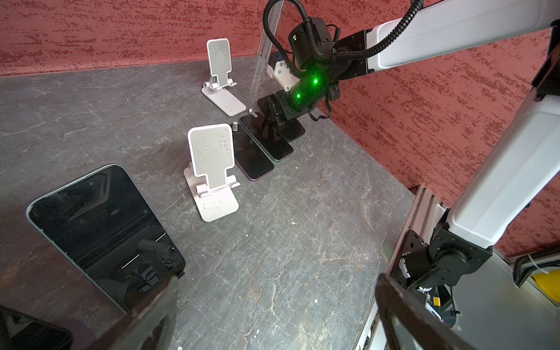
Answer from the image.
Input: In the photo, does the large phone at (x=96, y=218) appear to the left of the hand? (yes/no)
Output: Yes.
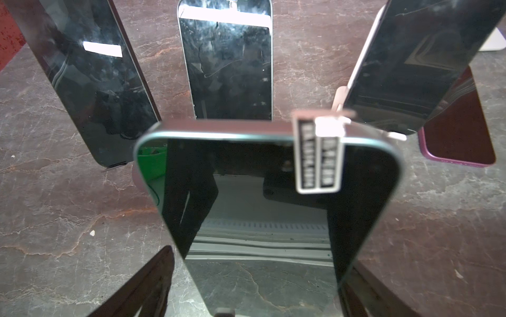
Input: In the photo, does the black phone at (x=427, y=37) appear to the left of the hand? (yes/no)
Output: No.
